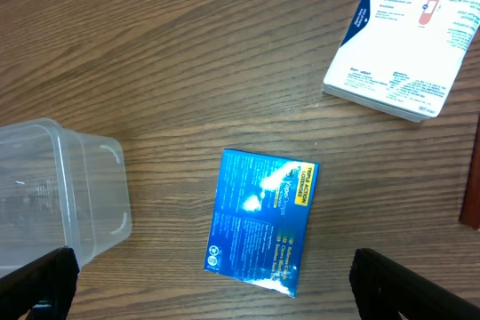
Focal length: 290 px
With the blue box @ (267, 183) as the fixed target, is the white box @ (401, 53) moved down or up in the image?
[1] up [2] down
2
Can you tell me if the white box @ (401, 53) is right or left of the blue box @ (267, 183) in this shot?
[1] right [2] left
1
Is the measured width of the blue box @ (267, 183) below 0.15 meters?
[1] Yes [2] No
1
